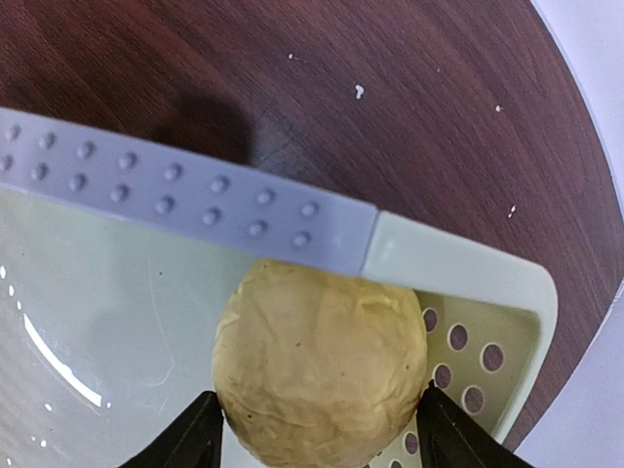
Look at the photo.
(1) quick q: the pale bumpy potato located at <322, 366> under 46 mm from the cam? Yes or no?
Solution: no
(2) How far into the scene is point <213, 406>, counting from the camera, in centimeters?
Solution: approximately 8.4 cm
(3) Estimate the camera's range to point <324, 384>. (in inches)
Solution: approximately 2.9 in
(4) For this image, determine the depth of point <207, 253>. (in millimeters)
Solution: approximately 120 mm
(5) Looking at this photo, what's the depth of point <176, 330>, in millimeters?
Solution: approximately 120 mm
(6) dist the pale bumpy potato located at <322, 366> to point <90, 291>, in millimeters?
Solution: approximately 96 mm
